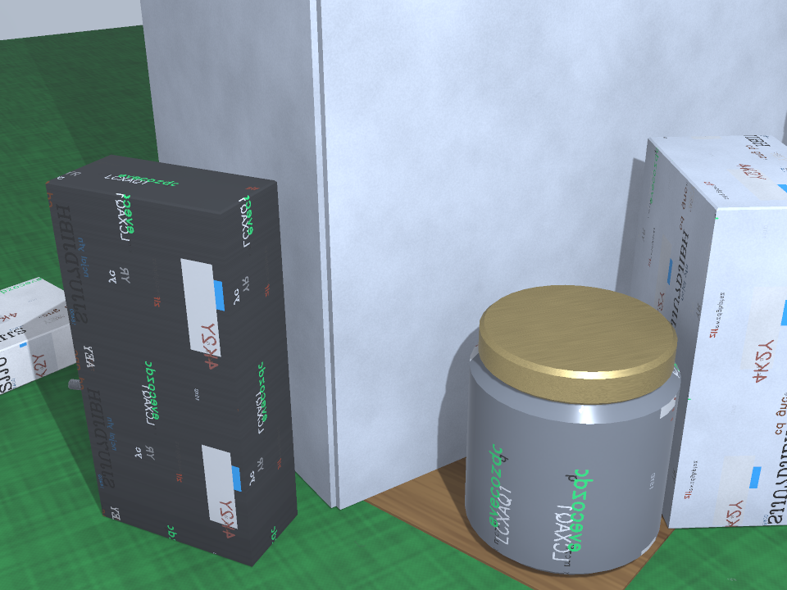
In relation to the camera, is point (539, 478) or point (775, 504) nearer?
point (539, 478)

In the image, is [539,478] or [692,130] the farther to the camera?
[692,130]

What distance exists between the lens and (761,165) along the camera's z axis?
1.363ft

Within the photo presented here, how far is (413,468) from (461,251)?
0.112 m

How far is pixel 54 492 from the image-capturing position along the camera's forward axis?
468mm

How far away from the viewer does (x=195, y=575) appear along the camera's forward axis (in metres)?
0.415

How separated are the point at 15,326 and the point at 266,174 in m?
0.231

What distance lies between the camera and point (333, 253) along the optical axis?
1.297 feet

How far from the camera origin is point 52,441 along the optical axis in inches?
19.94

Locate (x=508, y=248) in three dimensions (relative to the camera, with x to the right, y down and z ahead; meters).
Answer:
(0.054, -0.022, 0.452)

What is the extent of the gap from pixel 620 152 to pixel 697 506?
0.172 metres

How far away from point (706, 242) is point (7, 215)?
0.618 m

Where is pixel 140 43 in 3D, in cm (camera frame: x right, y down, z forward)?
(-38.2, -37.9, 144.7)

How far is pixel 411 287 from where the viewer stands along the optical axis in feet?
1.399

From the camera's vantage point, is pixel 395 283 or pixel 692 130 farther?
pixel 692 130

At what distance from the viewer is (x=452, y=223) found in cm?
42.6

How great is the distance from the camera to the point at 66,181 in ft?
1.239
